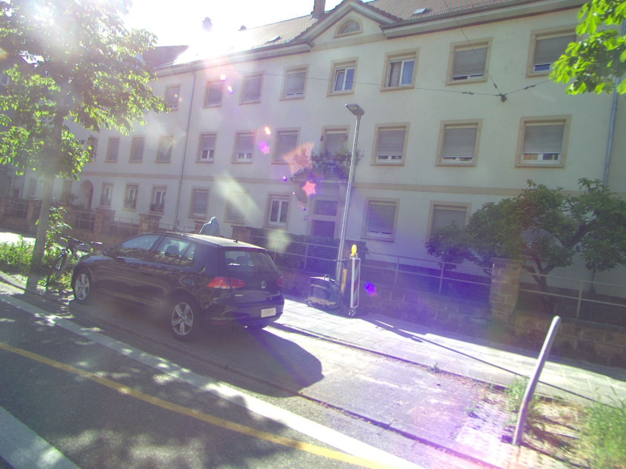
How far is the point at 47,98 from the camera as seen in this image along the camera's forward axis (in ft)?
32.3

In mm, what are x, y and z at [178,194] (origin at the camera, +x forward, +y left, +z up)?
(22382, 7696, 2220)

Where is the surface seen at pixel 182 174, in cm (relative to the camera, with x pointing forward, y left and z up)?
(2235, 741, 328)

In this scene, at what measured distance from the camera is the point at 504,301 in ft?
24.8

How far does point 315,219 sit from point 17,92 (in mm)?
10852

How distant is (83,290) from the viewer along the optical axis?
6.73 metres

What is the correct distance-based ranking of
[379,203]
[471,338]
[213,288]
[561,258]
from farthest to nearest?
1. [379,203]
2. [561,258]
3. [471,338]
4. [213,288]

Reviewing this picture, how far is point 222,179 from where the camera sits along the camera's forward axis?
20641 millimetres

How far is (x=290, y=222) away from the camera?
18.0 metres

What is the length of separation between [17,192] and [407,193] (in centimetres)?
3444

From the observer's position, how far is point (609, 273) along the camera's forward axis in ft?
37.7

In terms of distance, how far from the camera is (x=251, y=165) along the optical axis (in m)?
19.6

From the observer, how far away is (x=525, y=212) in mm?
9383

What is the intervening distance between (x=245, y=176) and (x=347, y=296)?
476 inches

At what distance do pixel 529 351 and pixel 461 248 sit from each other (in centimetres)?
362

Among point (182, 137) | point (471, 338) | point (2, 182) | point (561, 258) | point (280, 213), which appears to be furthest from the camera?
point (2, 182)

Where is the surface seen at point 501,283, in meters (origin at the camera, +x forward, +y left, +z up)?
(7.67, -3.80, -0.96)

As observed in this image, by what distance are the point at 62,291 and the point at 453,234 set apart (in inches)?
412

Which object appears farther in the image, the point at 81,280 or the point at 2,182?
the point at 2,182

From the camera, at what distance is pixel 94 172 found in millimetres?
27358

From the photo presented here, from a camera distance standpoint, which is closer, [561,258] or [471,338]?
[471,338]

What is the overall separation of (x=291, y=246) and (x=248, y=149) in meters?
10.4

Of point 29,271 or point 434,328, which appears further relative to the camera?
point 29,271
